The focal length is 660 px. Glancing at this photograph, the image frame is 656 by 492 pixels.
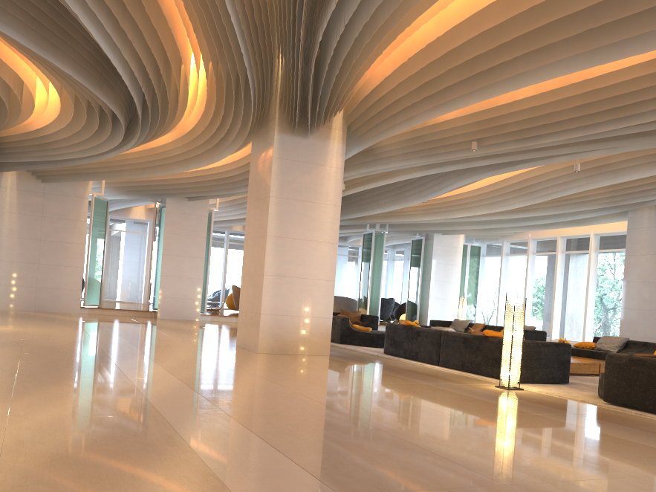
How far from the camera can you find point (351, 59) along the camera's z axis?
813 centimetres

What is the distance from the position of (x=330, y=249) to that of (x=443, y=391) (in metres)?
4.15

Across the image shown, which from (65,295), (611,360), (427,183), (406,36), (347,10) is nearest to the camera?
(347,10)

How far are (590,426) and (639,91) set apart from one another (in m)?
4.60

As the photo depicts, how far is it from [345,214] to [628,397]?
46.9ft

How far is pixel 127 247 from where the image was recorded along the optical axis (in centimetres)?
2635

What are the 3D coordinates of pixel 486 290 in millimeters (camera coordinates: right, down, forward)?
(5875, 1668, 24274)

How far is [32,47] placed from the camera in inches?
305

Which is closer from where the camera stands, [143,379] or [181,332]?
[143,379]

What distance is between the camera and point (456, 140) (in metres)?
10.9

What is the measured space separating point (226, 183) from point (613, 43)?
1189 centimetres

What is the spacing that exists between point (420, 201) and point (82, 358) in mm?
10261

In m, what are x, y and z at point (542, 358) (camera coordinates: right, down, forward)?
(2.90, 1.52, 8.74)

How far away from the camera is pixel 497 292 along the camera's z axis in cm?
2368

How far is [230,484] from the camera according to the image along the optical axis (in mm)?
3143

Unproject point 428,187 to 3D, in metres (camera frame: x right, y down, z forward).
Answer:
(2.36, -1.36, 15.57)

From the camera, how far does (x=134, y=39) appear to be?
25.6 feet

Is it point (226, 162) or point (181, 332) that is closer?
point (181, 332)

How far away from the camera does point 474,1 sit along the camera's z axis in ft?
22.4

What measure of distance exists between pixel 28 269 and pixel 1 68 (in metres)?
9.37

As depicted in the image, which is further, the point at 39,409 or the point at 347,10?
the point at 347,10

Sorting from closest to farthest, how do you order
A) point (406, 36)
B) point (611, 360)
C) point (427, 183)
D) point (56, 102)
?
1. point (611, 360)
2. point (406, 36)
3. point (56, 102)
4. point (427, 183)

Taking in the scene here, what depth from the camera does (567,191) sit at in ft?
45.2
